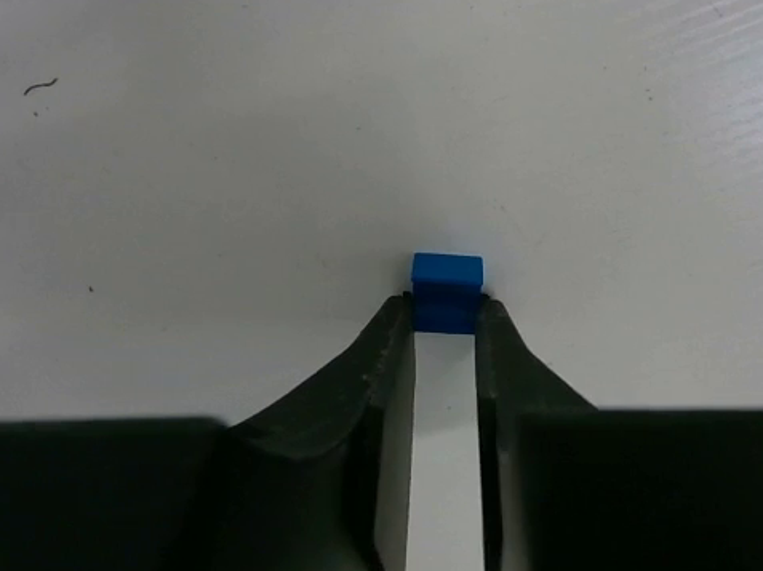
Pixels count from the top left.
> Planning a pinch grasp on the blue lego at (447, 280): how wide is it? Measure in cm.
1.5
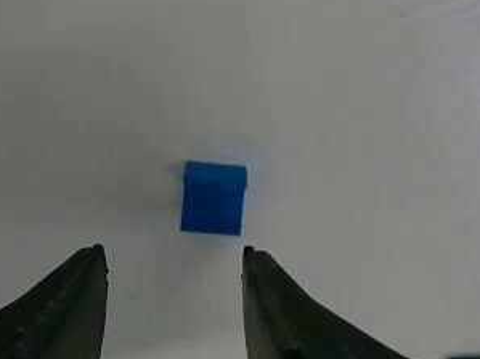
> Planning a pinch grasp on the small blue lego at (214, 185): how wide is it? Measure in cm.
1.6
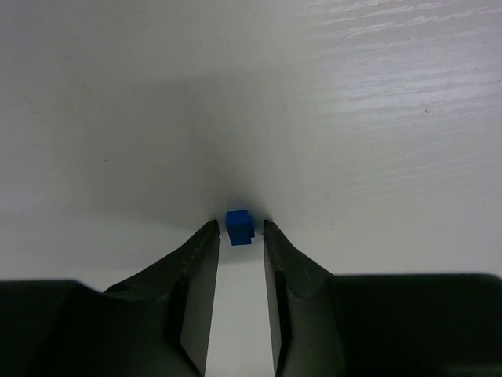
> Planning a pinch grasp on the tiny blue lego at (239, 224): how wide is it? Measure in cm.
1.2
